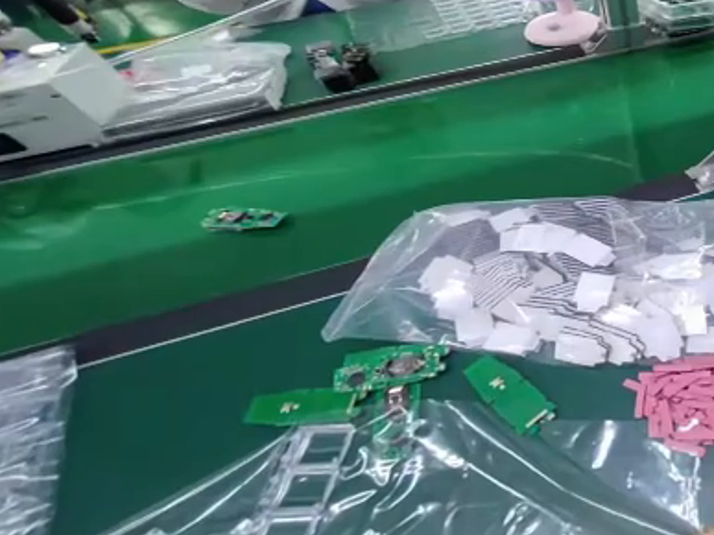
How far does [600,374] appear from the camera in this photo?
0.407 meters

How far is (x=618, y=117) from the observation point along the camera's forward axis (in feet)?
2.574

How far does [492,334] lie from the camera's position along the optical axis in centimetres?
46.1

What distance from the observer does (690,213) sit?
427mm

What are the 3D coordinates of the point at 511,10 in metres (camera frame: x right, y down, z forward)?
(0.186, -0.508, 0.831)

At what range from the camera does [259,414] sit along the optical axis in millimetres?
506

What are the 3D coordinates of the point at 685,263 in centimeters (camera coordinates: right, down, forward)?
(22.4, 0.8, 40.4)

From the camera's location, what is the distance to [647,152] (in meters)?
0.878

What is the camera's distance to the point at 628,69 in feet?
2.322

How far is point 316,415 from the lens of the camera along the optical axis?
1.592 feet

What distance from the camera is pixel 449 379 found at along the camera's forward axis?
1.496 ft

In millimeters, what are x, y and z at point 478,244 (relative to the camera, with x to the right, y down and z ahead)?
(86, -20, 498)
